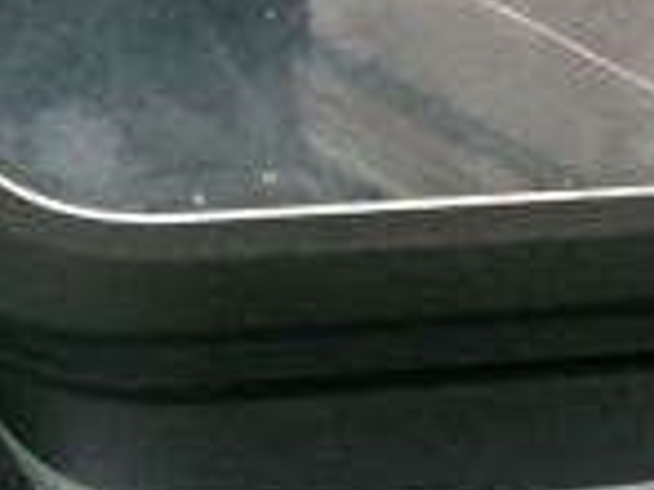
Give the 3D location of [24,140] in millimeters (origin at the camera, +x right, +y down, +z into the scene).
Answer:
(-15, -5, 50)

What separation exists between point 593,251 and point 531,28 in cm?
1.5

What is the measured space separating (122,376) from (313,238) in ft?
0.039

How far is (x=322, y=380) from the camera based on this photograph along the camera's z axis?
49 mm

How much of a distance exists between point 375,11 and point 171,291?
0.069 ft

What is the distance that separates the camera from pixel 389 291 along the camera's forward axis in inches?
1.78

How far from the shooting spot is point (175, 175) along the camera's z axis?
0.048 metres

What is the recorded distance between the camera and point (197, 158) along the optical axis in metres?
0.049

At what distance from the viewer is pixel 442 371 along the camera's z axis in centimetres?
5.0

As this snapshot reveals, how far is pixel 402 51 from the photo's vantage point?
0.174ft

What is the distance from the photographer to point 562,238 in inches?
1.78

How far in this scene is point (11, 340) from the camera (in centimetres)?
4.8

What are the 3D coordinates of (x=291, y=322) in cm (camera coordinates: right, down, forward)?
(-0.2, 0.4, 4.5)

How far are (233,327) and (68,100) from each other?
0.016 meters

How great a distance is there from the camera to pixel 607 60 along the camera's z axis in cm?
5.2

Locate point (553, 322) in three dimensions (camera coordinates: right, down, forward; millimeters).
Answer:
(11, 4, 46)
